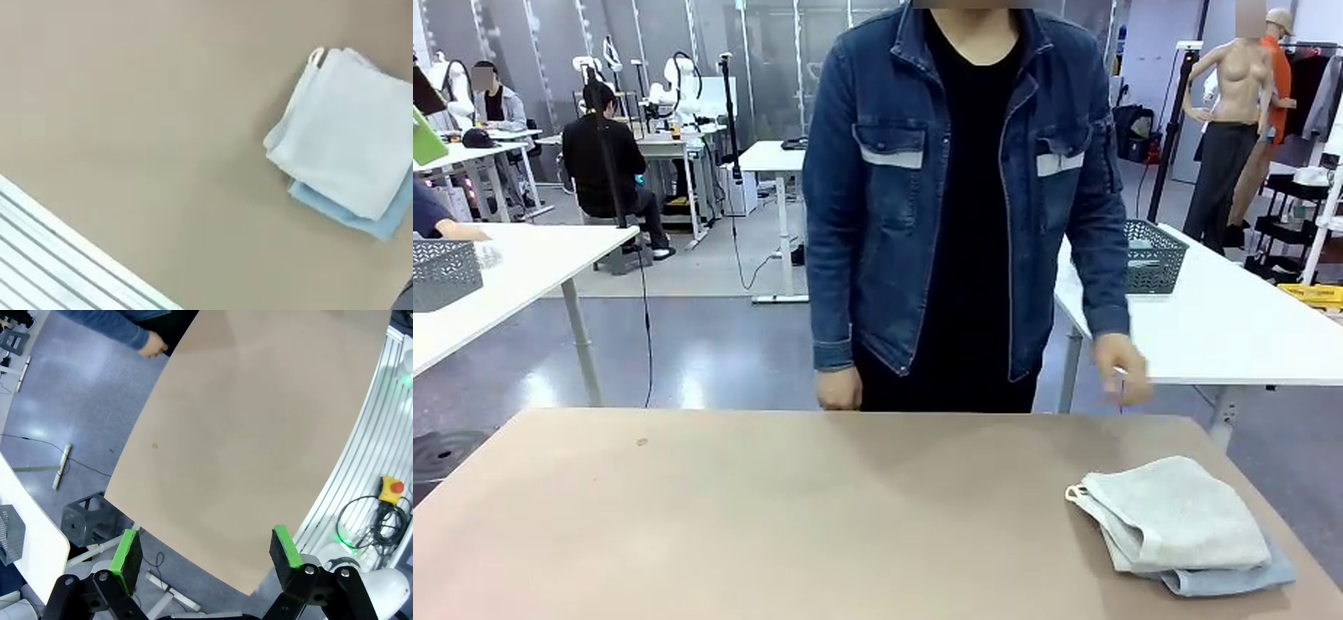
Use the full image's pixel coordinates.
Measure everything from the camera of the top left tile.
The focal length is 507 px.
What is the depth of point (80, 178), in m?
0.648
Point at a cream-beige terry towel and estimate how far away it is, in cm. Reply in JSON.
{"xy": [357, 131], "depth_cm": 64.2}
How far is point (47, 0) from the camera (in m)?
0.659
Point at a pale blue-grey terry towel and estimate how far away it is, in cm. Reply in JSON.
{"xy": [403, 195], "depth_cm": 62.6}
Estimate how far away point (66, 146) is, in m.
0.650
